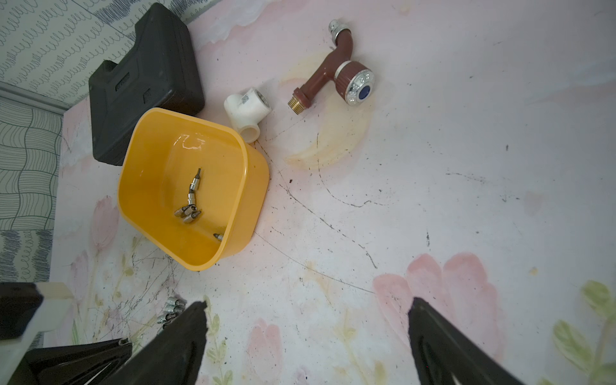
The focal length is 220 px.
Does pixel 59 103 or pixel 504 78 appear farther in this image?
pixel 59 103

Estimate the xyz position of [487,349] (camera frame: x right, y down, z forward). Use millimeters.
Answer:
(157, 129, 185)

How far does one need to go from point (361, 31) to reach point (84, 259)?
0.692 meters

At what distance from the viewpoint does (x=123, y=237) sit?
43.1cm

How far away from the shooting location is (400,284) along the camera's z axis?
0.218 metres

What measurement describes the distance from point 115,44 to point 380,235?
0.666m

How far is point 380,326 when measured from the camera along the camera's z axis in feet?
0.727

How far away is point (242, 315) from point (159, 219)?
0.192m

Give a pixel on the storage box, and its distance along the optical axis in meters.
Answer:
[256,187], 0.264 meters

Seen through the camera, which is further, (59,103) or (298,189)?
(59,103)

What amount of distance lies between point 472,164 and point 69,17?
0.721m

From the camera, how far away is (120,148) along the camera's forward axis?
15.02 inches

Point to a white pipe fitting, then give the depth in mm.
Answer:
[247, 113], 288 mm

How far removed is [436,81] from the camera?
227mm

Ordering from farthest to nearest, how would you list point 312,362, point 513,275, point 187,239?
point 187,239, point 312,362, point 513,275

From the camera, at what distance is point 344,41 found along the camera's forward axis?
0.255m

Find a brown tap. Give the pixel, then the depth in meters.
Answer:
(336, 73), 0.241 meters

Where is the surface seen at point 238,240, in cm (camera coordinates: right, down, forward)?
(-8.2, 6.0, 26.5)

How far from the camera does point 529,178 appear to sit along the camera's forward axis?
187 millimetres

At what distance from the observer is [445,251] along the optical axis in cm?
20.6
